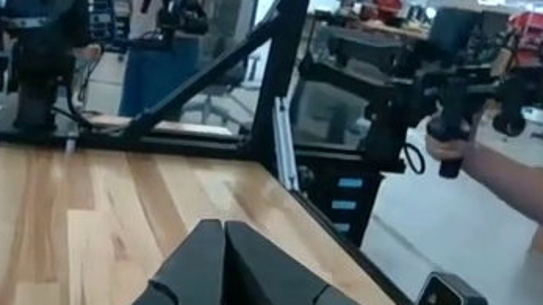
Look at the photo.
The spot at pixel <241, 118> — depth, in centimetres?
The camera is 84.3 centimetres from the spot at pixel <241, 118>.
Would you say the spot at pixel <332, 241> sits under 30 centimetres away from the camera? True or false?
false
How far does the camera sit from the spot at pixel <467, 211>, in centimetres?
About 364.5 centimetres.
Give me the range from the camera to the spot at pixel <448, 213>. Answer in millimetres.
Depth: 3528 millimetres.
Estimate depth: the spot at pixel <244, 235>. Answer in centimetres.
The depth is 9.6 centimetres.
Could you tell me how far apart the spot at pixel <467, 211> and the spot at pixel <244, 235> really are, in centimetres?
I get 379.4 centimetres.
